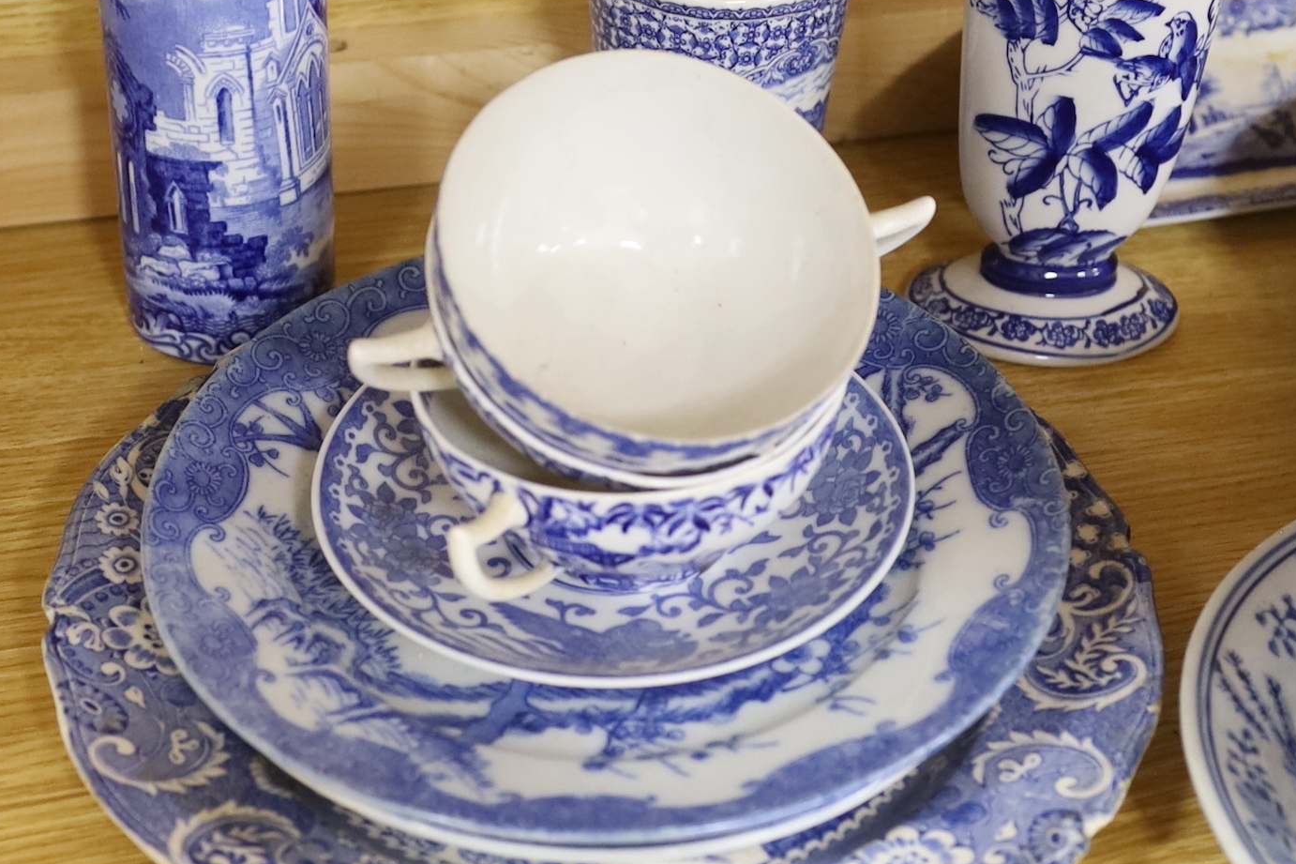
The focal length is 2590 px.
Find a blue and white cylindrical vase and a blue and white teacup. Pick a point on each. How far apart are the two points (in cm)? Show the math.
Blue and white cylindrical vase: pixel (209, 0), depth: about 63.7 cm
Blue and white teacup: pixel (642, 265), depth: about 63.5 cm
Offset across the image: about 12.5 cm
Depth offset = 63.7 - 63.5 = 0.2 cm
Straight-line distance = sqrt(offset across the image^2 + depth offset^2) = sqrt(12.5^2 + 0.2^2) = 12.5 cm
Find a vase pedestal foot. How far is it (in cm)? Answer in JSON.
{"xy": [1049, 315], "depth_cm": 73.2}
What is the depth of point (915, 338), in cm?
67.6
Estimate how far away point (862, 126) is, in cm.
82.4
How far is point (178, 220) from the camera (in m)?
0.67
